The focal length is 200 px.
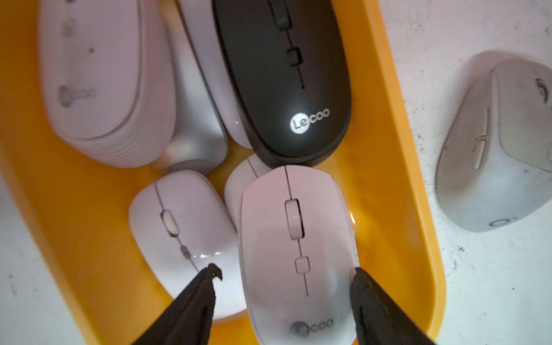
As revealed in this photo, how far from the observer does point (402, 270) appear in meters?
0.120

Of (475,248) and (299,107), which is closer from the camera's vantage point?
(299,107)

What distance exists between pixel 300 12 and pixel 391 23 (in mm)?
83

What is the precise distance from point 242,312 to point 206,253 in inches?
2.00

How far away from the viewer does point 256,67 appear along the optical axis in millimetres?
89

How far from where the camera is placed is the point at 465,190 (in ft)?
0.434

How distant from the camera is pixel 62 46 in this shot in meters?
0.089

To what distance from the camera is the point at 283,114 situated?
9.3 cm

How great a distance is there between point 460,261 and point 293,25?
0.195m

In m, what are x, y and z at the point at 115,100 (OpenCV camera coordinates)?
(-0.069, -0.029, 0.090)

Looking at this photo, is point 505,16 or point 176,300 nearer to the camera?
point 176,300

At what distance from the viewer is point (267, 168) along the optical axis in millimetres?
127

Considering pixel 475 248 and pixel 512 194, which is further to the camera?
pixel 475 248

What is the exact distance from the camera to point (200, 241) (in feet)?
0.403

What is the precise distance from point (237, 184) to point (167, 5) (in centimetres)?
9.9

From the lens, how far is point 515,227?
0.493ft

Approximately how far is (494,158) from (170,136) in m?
0.185

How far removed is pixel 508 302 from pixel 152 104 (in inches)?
11.05

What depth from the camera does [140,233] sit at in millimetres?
125

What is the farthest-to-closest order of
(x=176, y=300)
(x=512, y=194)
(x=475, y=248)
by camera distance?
(x=475, y=248), (x=512, y=194), (x=176, y=300)

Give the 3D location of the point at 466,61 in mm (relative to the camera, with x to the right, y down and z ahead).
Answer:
(129, -71, 133)

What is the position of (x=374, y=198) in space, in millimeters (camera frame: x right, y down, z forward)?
(61, 15, 126)

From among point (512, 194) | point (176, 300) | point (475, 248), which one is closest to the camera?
point (176, 300)
